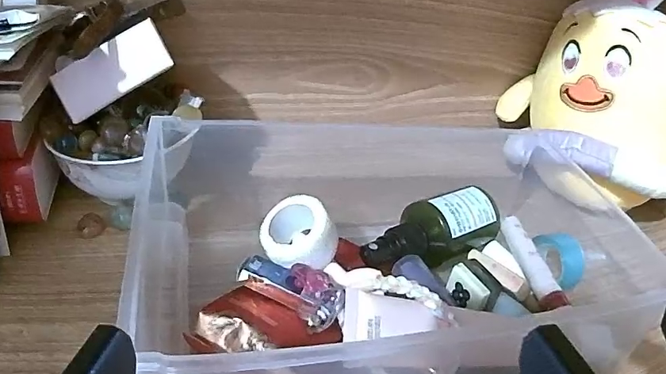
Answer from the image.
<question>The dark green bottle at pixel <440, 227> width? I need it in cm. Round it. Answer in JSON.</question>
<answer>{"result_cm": 4}</answer>
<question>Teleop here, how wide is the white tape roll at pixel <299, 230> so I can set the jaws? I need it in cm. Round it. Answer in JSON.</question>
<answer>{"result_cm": 4}</answer>
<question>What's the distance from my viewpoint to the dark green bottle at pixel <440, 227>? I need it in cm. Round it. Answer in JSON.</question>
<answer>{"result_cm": 27}</answer>
